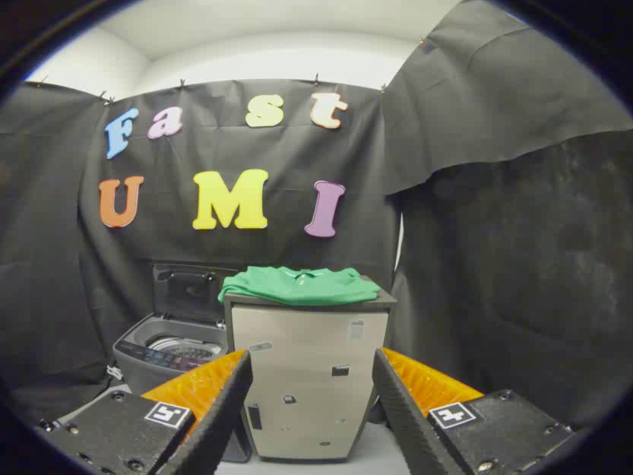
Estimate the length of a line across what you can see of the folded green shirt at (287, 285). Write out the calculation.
Real span ≈ 37.9 cm
Edges: (223, 285), (381, 287)
Span in pixels = √((381 - 223)² + (287 - 285)²) = 158 px
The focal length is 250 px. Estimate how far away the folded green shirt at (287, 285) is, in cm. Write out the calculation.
Distance = focal length · real span / span in pixels = 250 · 37.9 / 158 = 60.0 cm
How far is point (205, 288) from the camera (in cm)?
79.8
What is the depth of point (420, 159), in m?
0.796
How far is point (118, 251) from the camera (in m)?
1.004
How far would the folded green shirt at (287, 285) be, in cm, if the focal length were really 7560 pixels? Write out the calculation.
Distance = focal length · real span / span in pixels = 7560 · 37.9 / 158 = 1813.4 cm
